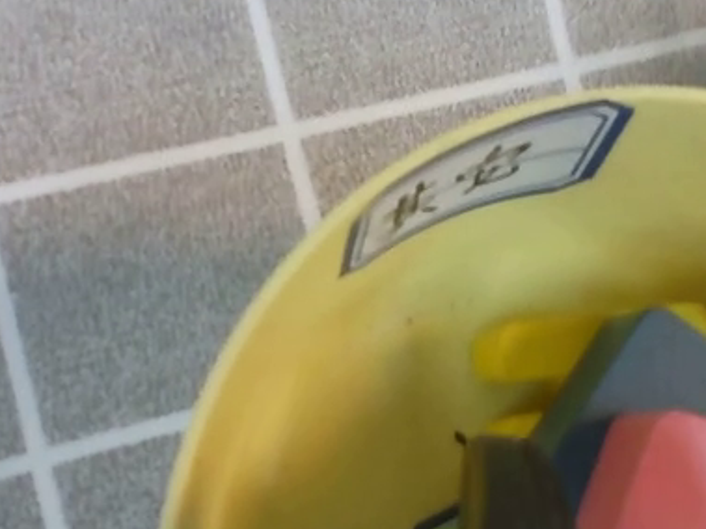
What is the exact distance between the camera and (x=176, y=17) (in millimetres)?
192

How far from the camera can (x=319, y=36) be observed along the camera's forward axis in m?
0.20

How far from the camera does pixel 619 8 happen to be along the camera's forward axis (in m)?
0.21

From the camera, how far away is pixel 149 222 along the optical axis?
0.18 m

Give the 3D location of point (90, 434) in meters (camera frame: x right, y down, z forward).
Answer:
(-0.041, 0.027, 0.177)

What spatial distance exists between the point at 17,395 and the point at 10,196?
32 millimetres

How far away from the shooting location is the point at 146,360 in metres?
0.18

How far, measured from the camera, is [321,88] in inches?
7.63

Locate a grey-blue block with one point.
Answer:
[656,375]

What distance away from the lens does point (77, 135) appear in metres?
0.18

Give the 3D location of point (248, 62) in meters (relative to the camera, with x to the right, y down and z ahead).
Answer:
(-0.018, -0.034, 0.193)

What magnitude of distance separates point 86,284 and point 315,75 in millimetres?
53

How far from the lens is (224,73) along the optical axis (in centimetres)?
19.2

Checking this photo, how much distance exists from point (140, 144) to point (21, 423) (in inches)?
1.93

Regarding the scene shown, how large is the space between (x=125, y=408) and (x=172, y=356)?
0.01m
